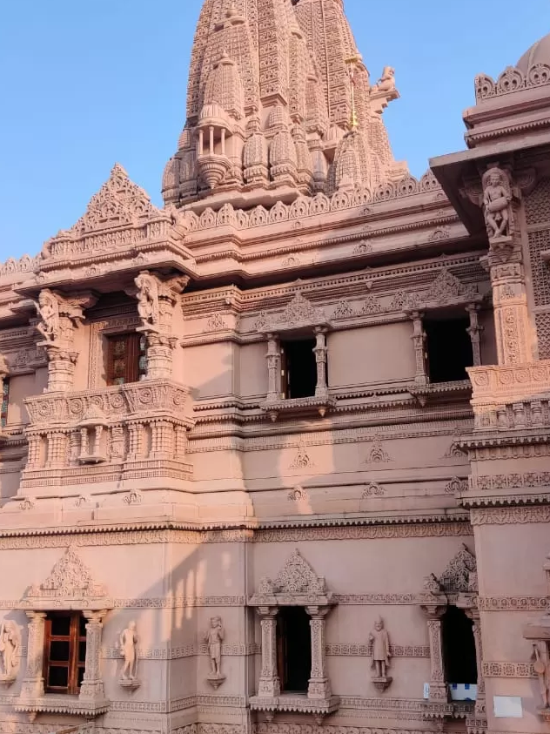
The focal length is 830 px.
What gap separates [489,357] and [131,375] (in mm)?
6737

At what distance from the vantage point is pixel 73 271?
51.9ft

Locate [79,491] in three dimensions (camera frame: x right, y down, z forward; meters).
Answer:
(-3.46, 2.20, 14.92)

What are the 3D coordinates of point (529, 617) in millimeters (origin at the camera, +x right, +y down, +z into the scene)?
(3057, 3003, 10107)

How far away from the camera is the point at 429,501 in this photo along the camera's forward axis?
13.4m

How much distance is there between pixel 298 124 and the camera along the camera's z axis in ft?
75.2

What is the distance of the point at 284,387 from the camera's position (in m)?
15.4

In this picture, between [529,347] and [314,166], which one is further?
[314,166]

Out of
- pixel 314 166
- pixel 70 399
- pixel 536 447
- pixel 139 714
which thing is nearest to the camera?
pixel 536 447

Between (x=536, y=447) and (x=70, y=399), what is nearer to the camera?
(x=536, y=447)

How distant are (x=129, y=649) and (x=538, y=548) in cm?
669

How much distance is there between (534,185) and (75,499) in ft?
30.6

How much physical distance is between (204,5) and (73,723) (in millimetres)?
19683

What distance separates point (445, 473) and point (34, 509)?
23.8ft

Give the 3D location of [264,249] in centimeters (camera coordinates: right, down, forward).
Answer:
(-19, -223, 1576)

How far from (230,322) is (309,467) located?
310cm

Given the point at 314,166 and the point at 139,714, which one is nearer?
the point at 139,714

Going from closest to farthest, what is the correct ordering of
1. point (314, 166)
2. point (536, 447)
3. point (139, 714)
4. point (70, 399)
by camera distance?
1. point (536, 447)
2. point (139, 714)
3. point (70, 399)
4. point (314, 166)

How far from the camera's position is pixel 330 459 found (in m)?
14.5

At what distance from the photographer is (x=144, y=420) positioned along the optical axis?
14610 mm

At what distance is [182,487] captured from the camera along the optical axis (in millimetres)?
14585

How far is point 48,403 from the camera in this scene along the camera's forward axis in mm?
15700

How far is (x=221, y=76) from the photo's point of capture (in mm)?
21691
